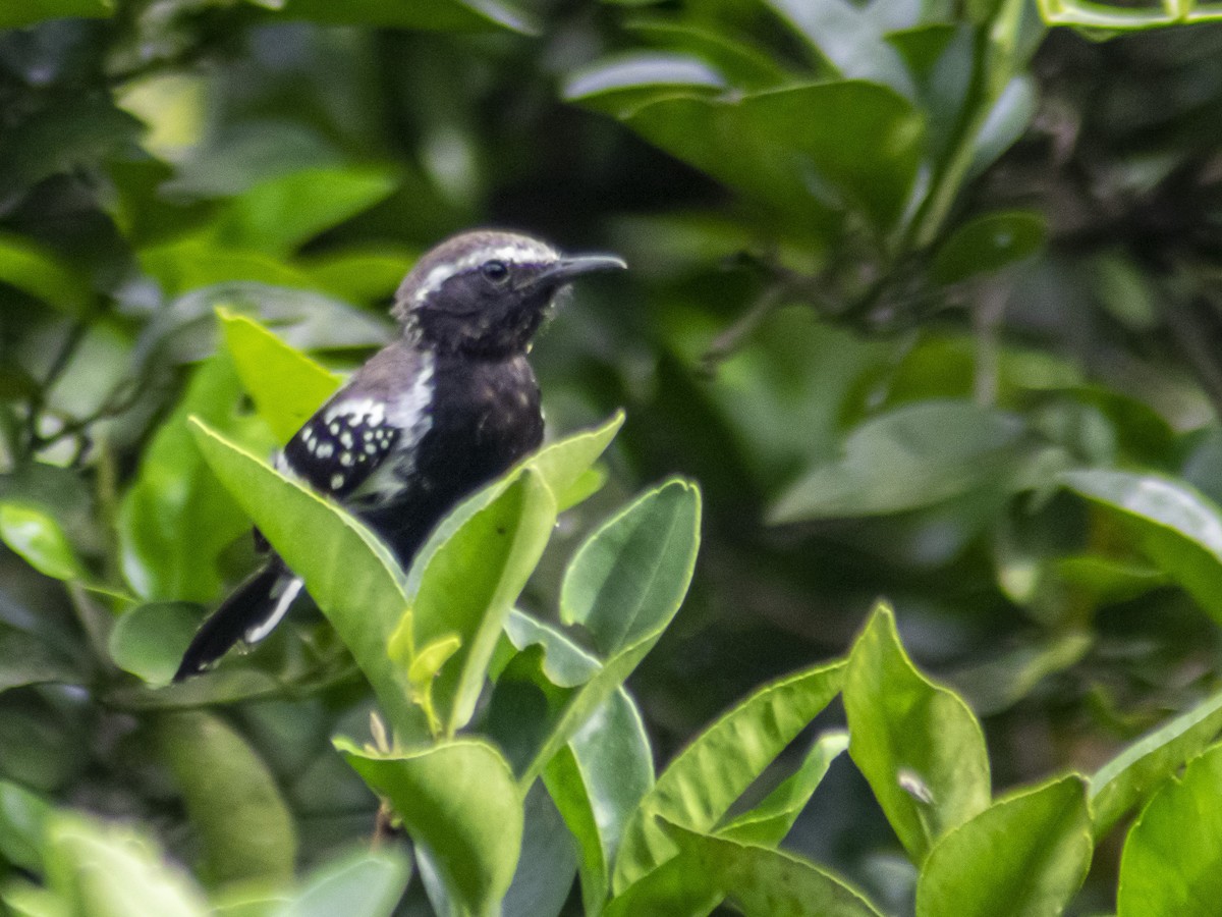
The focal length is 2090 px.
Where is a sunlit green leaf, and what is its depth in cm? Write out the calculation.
Location: (912, 740)
Edge pixels: (867, 625), (947, 830)
Apparent size = √((947 − 867)² + (830 − 625)²) = 220 px
Actual size ≈ 3.2 cm
Distance = focal length × actual size ÷ apparent size = 2090 × 3.2 ÷ 220 = 30.4 cm
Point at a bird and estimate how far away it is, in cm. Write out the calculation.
Location: (420, 414)
Edge pixels: (177, 681), (551, 249)
Apparent size = √((551 − 177)² + (681 − 249)²) = 571 px
Actual size ≈ 11.6 cm
Distance = focal length × actual size ÷ apparent size = 2090 × 11.6 ÷ 571 = 42.5 cm
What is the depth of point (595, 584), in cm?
31.9
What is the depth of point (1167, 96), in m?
0.53
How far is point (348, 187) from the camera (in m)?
0.46
